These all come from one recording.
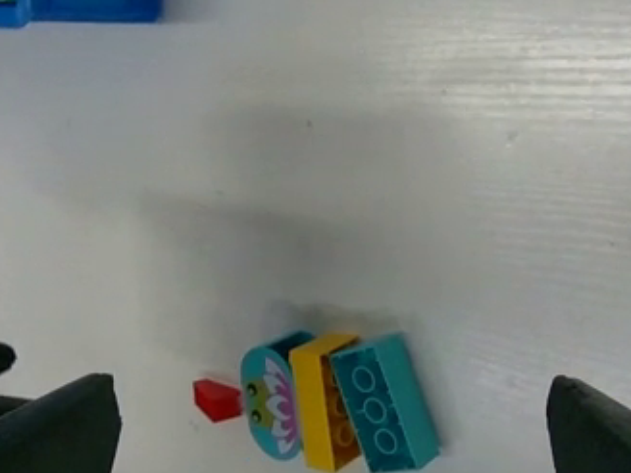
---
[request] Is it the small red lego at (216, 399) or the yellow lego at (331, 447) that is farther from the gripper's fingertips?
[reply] The small red lego
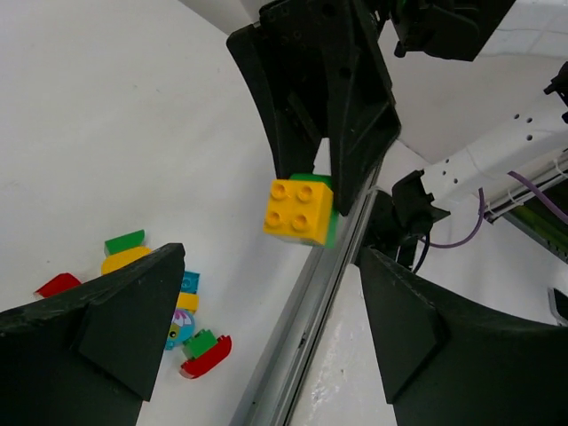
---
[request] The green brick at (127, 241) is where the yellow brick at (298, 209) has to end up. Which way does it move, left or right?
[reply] Left
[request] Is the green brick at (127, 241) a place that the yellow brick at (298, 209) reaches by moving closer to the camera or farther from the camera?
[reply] Farther
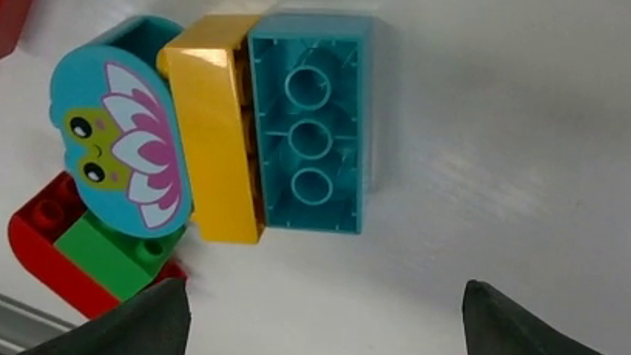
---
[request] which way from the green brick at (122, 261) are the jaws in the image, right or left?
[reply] Right
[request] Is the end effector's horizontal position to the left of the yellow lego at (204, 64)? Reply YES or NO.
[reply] NO
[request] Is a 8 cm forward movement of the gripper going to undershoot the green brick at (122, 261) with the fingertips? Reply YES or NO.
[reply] NO
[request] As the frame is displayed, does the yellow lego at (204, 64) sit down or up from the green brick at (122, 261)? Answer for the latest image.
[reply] Up
